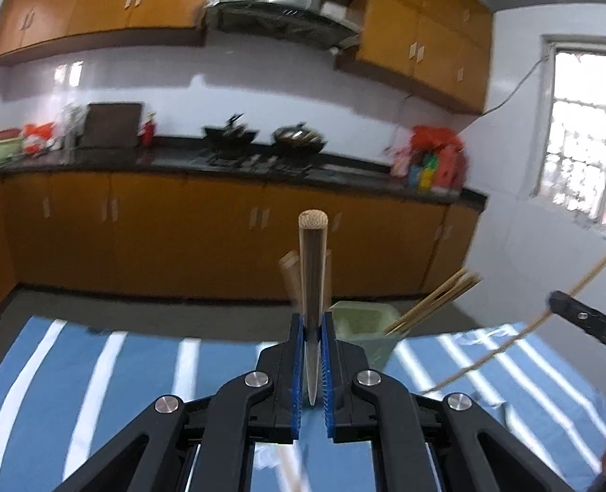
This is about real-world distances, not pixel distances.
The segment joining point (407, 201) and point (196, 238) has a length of 4 ft.
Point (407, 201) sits 5 ft from the camera.
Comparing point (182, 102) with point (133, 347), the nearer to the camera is point (133, 347).
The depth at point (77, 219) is 4 ft.
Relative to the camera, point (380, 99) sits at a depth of 6 ft.
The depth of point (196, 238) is 5 ft.
